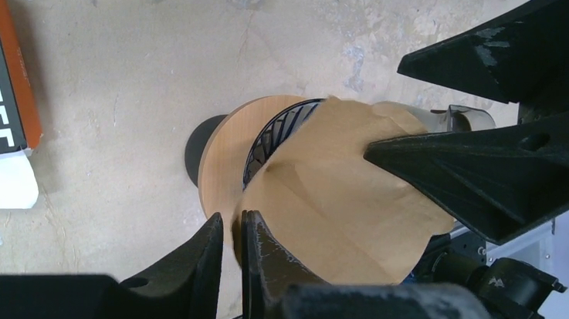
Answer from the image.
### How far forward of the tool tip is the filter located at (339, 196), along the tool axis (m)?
Estimated 0.023 m.

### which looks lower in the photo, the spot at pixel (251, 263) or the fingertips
The spot at pixel (251, 263) is lower in the photo.

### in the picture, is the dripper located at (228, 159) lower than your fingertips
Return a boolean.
False.

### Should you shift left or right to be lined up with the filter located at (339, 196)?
Right, as far as I can tell.

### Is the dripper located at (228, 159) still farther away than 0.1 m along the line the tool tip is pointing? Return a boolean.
false

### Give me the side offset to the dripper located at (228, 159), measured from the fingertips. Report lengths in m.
Just about 0.009 m left.

